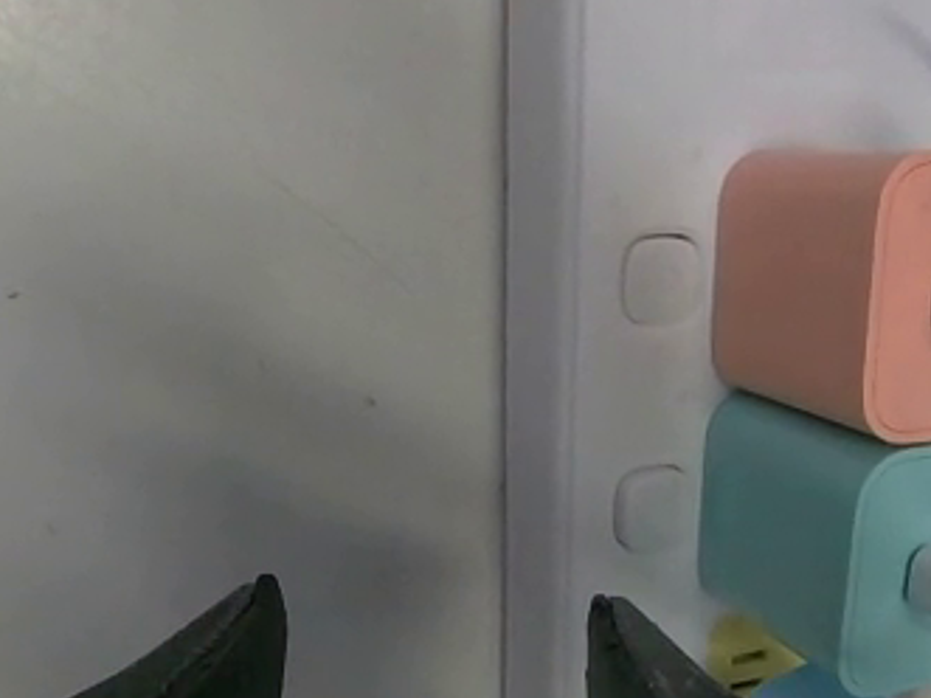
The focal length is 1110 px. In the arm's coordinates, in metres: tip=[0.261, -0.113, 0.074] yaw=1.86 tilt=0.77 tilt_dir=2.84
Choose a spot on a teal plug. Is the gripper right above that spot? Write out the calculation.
Teal plug: at (814, 510)
Going straight down, the gripper lands at: (279, 492)
Gap right in the image ≈ 0.067 m
Gap up in the image ≈ 0.007 m
Image right, in the arm's axes = (cos(yaw), sin(yaw)) = (cos(1.86), sin(1.86)) = (-0.285, 0.958)
Image up, in the arm's axes = (-sin(yaw), cos(yaw)) = (-0.958, -0.285)
Move = gap right × image right + gap up × image up = 0.067 × (-0.285, 0.958) + 0.007 × (-0.958, -0.285) = (-0.026, 0.062) m
Target = tip + move = (0.261, -0.113) + (-0.026, 0.062) = (0.235, -0.051) m
Distance to move = √((-0.026)² + 0.062²) = 0.067 m
Lined up (within 0.02 m)? 0.067 ≥ 0.02, so no
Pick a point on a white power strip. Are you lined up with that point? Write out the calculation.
White power strip: at (684, 32)
Going straight down, the gripper lands at: (279, 492)
Gap right in the image ≈ 0.058 m
Gap up in the image ≈ 0.081 m
Image right, in the arm's axes = (cos(yaw), sin(yaw)) = (cos(1.86), sin(1.86)) = (-0.285, 0.958)
Image up, in the arm's axes = (-sin(yaw), cos(yaw)) = (-0.958, -0.285)
Move = gap right × image right + gap up × image up = 0.058 × (-0.285, 0.958) + 0.081 × (-0.958, -0.285) = (-0.094, 0.032) m
Target = tip + move = (0.261, -0.113) + (-0.094, 0.032) = (0.167, -0.081) m
Distance to move = √((-0.094)² + 0.032²) = 0.099 m
Lined up (within 0.02 m)? 0.099 ≥ 0.02, so no
